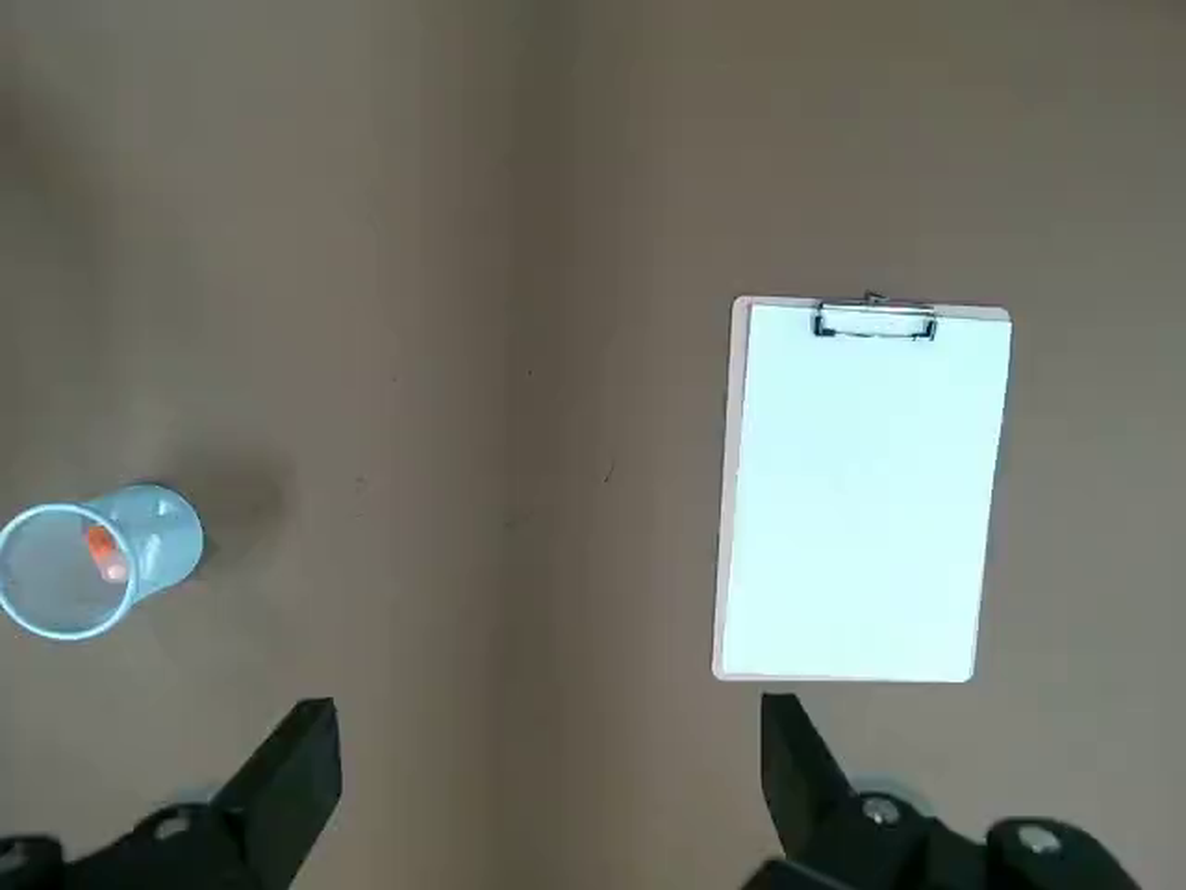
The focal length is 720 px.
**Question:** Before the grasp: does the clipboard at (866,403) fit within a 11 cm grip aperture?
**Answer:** Nope.

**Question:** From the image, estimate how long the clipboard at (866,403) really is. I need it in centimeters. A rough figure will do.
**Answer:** About 32 cm.

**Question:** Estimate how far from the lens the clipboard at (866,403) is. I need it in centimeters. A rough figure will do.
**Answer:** About 57 cm.

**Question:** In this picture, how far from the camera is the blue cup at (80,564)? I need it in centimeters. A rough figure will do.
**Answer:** About 51 cm.

